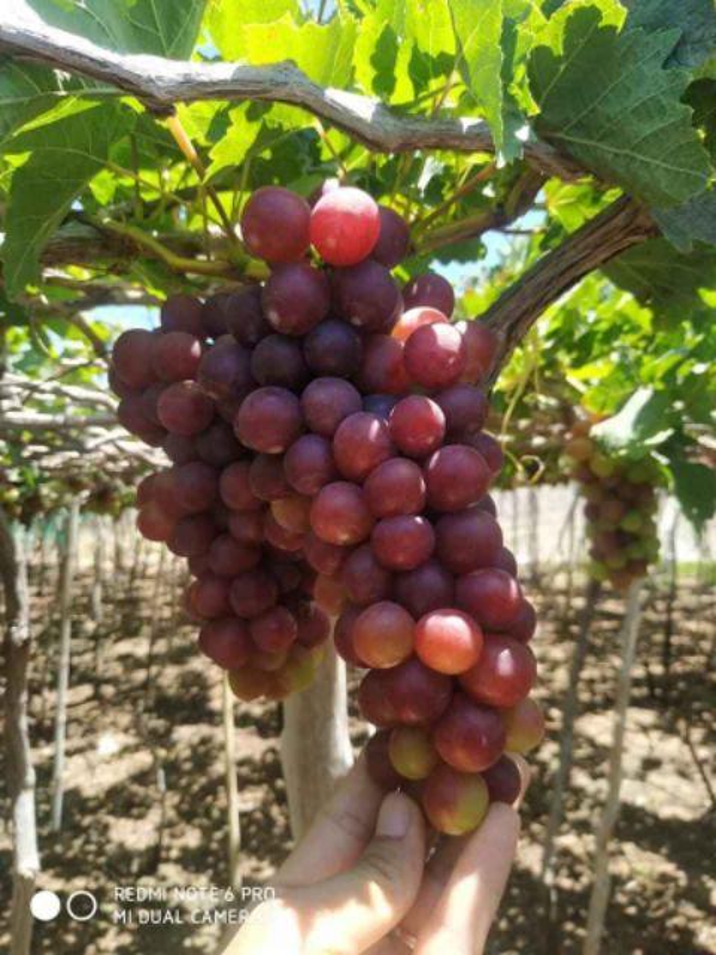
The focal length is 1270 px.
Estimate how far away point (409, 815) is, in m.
0.416
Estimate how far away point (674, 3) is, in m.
0.432
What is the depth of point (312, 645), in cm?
53.1
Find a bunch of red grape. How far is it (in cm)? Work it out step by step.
Position in the image: (345, 493)
Edge pixels: (246, 206), (470, 828)
Span in the image = sqrt((470 - 246)^2 + (828 - 206)^2) = 661 px
Physical span ≈ 22.0 cm
Distance from the camera = focal length * physical span / span in the image = 1270 * 22.0 / 661 = 42.3 cm
